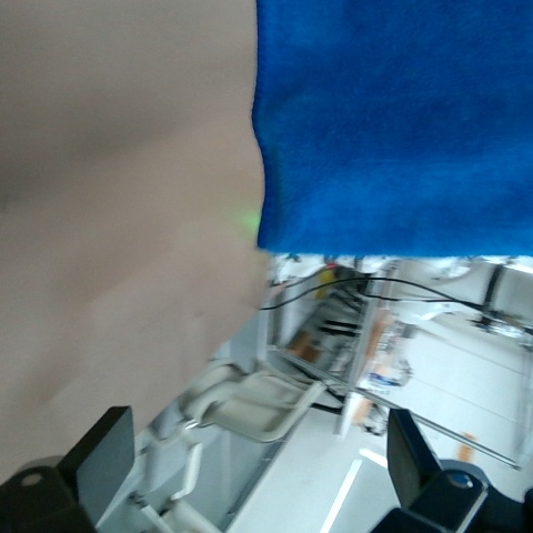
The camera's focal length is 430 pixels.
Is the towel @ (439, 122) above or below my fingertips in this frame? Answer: above
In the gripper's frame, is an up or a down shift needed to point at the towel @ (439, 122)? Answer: up
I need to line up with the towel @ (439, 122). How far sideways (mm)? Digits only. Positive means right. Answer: 76
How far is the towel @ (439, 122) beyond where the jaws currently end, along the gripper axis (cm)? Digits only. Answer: 3.1
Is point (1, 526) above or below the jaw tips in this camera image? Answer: below
